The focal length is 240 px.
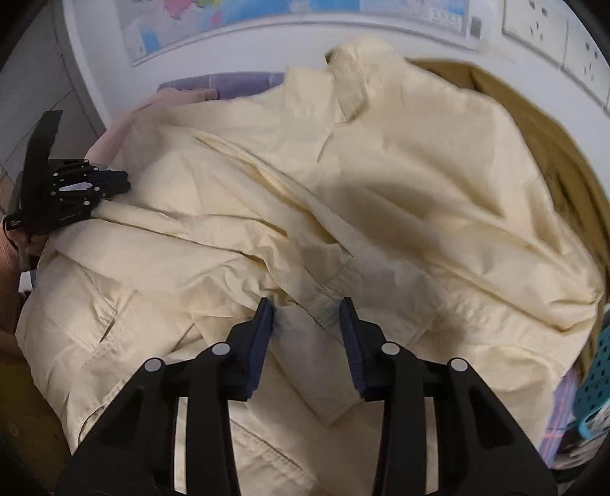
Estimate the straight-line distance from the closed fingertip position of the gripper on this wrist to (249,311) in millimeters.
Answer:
41

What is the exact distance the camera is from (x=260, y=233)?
0.168 m

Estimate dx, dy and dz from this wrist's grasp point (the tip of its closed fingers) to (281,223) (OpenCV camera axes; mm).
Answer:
(-19, -55, 39)

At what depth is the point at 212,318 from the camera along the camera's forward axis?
149mm

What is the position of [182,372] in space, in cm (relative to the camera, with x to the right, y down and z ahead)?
(-4.4, 4.4, 6.7)

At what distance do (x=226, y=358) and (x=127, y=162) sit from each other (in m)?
0.328

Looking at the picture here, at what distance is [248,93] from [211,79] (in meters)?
0.141

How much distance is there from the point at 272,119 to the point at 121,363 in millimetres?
304

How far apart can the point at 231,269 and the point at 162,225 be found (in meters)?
0.087

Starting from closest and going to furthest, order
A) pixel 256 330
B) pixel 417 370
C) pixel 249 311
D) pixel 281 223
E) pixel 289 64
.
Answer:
pixel 417 370, pixel 256 330, pixel 249 311, pixel 281 223, pixel 289 64

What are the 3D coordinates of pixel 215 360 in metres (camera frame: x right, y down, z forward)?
(-0.031, 0.039, 0.072)

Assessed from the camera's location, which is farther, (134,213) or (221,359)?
(134,213)

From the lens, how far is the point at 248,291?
5.81 inches

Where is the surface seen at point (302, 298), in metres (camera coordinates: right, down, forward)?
(-0.002, 0.030, 0.139)

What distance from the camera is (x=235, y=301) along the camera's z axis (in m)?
0.147

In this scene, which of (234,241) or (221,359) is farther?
(234,241)

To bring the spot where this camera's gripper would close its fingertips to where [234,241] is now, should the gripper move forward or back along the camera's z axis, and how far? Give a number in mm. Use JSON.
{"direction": "forward", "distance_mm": 38}

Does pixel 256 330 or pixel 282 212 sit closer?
pixel 256 330

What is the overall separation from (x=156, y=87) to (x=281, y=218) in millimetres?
776

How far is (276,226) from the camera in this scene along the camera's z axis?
171 mm

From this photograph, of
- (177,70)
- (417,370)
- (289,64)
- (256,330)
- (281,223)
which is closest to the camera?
(417,370)

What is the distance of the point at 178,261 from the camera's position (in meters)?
0.161

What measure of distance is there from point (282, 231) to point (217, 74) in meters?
0.471

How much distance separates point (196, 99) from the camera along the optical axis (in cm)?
36.9

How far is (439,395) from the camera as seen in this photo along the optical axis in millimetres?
62

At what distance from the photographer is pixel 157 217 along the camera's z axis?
18.3 centimetres

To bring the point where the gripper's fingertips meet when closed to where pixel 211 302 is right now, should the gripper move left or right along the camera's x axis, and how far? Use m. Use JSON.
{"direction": "left", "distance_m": 0.066}
